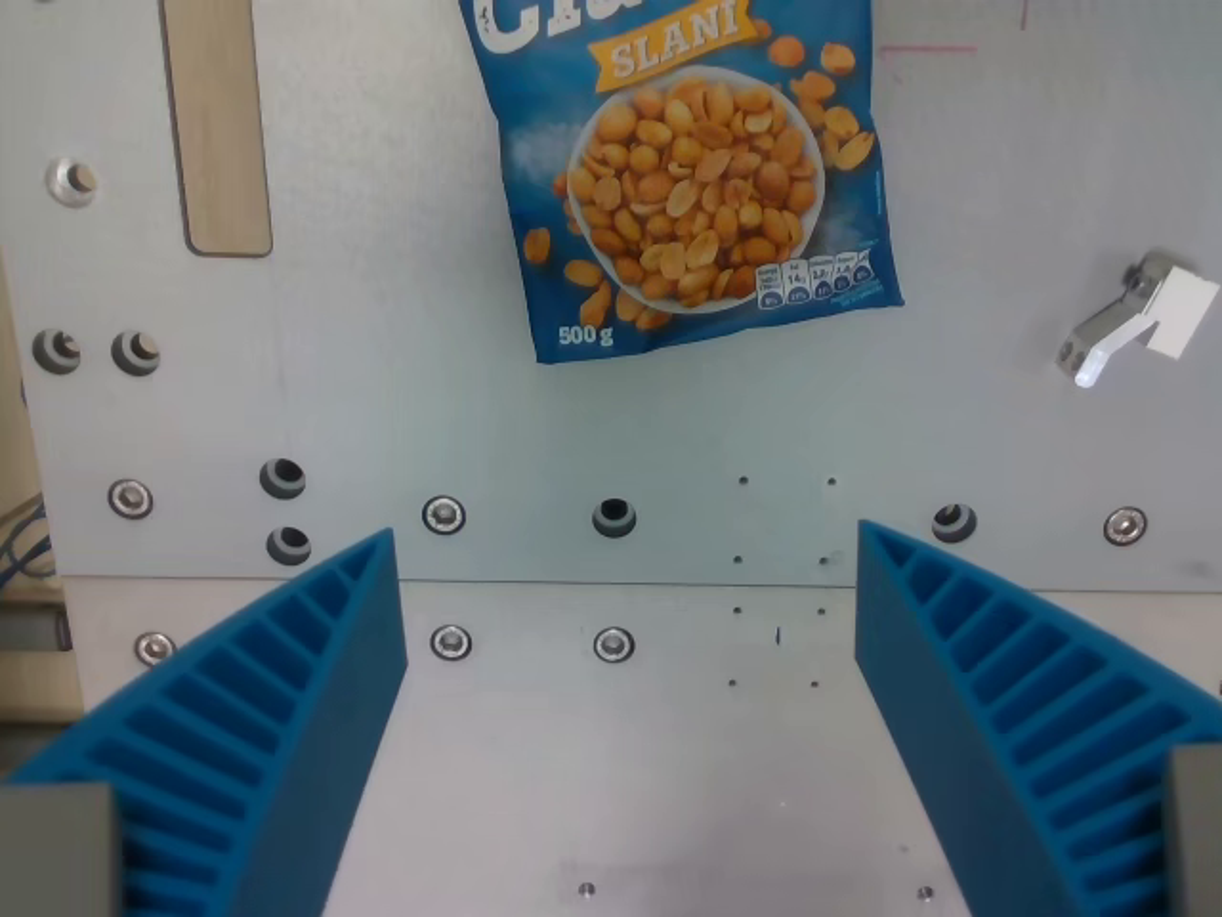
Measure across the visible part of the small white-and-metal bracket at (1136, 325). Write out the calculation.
Physical span ≈ 2.6 cm
Opposite edges: (1112, 302), (1171, 358)
Span in pixels = √((1171 − 1112)² + (358 − 302)²) = 81 px
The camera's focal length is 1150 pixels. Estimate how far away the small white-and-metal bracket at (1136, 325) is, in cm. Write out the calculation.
Distance = focal length × physical span / span in pixels = 1150 × 2.6 / 81 = 36.9 cm
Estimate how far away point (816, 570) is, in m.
0.419
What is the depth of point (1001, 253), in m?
0.371
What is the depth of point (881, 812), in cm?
46.4
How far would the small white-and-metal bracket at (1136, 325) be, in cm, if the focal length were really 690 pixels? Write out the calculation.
Distance = focal length × physical span / span in pixels = 690 × 2.6 / 81 = 22.1 cm
